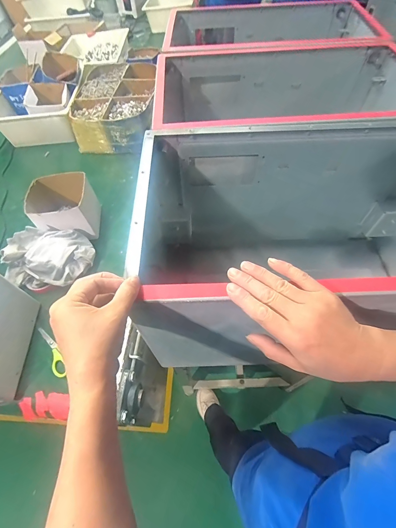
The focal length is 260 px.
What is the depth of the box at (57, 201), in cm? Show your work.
Edges: (23, 207), (101, 206)
Physical size ≈ 20.1 cm
Apparent size = √((101 - 23)² + (207 - 206)²) = 78 px
Depth = focal length × physical size / apparent size = 260 × 20.1 / 78 = 67.0 cm
